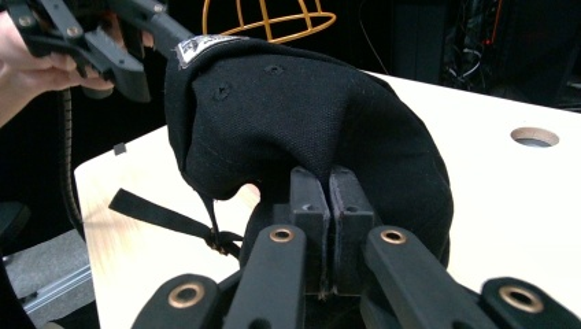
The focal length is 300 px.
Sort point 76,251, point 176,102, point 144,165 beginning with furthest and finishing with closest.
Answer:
point 76,251
point 144,165
point 176,102

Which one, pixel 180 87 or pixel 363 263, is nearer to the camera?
pixel 363 263

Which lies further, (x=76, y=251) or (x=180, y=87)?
(x=76, y=251)

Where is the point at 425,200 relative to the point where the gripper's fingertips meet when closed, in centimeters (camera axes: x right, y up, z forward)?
(4.7, -0.8, 0.9)

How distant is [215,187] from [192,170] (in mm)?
17

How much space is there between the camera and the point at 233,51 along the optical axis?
0.448 ft

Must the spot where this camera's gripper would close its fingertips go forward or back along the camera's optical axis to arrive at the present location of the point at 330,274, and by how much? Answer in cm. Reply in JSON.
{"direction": "back", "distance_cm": 3.1}

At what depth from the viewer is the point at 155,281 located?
0.314 metres

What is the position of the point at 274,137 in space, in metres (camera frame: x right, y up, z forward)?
(-0.005, 0.009, 0.101)

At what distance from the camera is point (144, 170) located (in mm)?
506

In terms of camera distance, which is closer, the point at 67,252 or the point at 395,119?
the point at 395,119

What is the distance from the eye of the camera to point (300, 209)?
3.03 inches

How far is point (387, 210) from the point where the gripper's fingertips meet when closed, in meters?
0.033

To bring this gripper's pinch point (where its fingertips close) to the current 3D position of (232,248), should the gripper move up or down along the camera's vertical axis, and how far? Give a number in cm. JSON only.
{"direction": "down", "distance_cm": 5.8}

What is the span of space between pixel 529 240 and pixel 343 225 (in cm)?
28.2

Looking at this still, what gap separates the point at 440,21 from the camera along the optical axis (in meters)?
1.263

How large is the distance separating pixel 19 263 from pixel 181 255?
4.665 feet

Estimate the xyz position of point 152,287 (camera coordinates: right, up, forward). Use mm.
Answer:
(-143, -128, 309)

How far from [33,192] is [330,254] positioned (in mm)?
1353

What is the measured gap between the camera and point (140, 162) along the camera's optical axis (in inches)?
20.97

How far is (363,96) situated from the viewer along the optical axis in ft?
0.353

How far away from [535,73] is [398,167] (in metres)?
1.752

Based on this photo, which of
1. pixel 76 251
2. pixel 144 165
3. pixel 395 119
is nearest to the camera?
pixel 395 119

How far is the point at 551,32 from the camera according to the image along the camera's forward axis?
1272 mm

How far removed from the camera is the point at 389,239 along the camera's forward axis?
6.7 cm

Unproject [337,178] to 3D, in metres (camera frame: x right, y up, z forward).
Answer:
(0.015, -0.005, 0.095)

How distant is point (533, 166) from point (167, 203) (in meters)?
0.459
